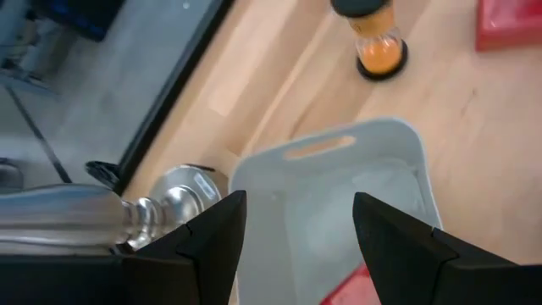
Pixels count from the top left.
<question>If you push the red block at (509, 24) toward the centre of the photo, on which side of it are you, left or right?</question>
<answer>right</answer>
<question>Would cropping away the left half of this picture keep the dark round end cap at (373, 76) in view?</question>
<answer>yes</answer>
<question>To crop the dark round end cap at (373, 76) out of this picture while leaving the red block at (509, 24) in, which edge, left or right, should the crop come from?</question>
<answer>left</answer>
<question>Treating the image as a 2D array with row 0 at the bottom, is the dark round end cap at (373, 76) in a higher-numbered row than the red block at (509, 24)?</question>
<answer>no</answer>
